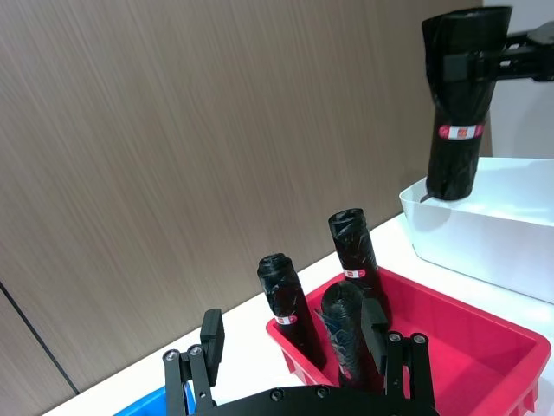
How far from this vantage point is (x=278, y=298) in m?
0.378

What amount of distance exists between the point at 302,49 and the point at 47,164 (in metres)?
0.427

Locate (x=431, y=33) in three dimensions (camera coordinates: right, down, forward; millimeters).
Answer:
(124, -137, 274)

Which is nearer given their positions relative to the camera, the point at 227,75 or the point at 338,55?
the point at 227,75

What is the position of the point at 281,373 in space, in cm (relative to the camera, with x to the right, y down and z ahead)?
(0.5, 22.5, 44.9)

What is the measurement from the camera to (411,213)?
1.771 ft

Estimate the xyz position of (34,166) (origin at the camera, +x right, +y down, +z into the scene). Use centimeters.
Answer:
(-31.9, -4.7, 44.2)

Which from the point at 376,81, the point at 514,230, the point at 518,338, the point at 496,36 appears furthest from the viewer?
the point at 376,81

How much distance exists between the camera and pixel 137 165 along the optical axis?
1.632 ft

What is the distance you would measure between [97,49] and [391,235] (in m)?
0.589

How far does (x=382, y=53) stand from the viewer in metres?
0.655

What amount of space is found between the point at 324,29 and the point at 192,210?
385mm

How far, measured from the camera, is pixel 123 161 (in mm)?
488

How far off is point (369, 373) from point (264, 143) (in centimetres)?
39.4

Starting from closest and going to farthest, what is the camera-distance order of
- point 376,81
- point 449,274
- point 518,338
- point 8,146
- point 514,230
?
point 518,338 < point 514,230 < point 8,146 < point 449,274 < point 376,81

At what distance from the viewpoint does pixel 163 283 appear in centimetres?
54.6

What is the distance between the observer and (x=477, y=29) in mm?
254

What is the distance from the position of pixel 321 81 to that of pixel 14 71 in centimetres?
44.9

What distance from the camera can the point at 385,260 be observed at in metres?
0.610

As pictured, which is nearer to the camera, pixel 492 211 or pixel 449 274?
pixel 449 274

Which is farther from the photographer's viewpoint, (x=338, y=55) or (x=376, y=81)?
(x=376, y=81)

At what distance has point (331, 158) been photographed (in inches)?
25.46

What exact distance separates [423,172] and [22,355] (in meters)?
0.798
